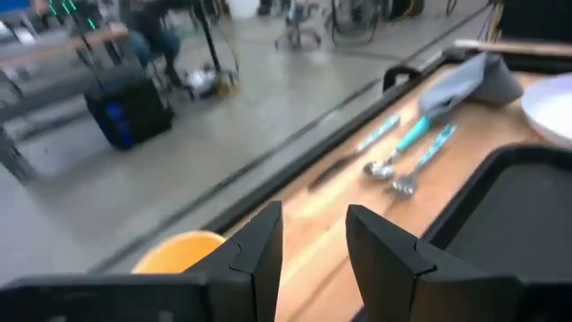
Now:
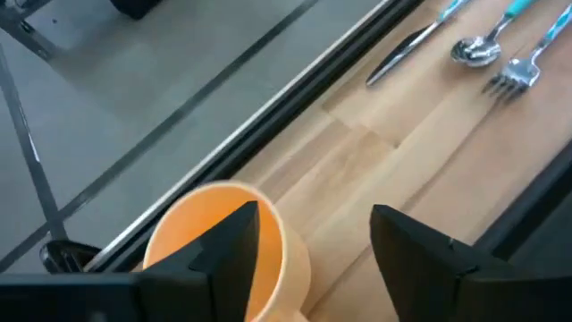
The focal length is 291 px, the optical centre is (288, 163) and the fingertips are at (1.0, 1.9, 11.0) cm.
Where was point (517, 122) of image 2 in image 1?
[407, 213]
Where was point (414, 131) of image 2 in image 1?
[340, 219]
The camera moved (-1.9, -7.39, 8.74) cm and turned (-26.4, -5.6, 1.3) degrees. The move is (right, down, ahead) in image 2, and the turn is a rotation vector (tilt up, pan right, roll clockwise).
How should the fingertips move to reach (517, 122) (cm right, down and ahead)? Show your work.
In image 1: (407, 213)
Lens distortion: small
Without the rotation = (407, 213) rotated by (26.4, 5.6, -1.3) degrees = (446, 72)
Parallax in x = 446 − 517 = -71 px
Pixels from centre = 446 − 288 = 158 px
Depth = (focal length × move right − pixels from centre × move ahead) / parallax = (291 × (-1.9) − 158 × 8.74) / (-71) = (-552.9 − 1380.92) / (-71) = -1933.82 / (-71) = 27.2 cm
Right of the camera ≈ 21.7 cm
Down from the camera ≈ -3.9 cm
From the fingertips = (right, down, depth) − fingertips = (21.7, -3.9, 27.2) − (1.0, 1.9, 11.0) = (20.7, -5.8, 16.2) cm
Between the fingers? no
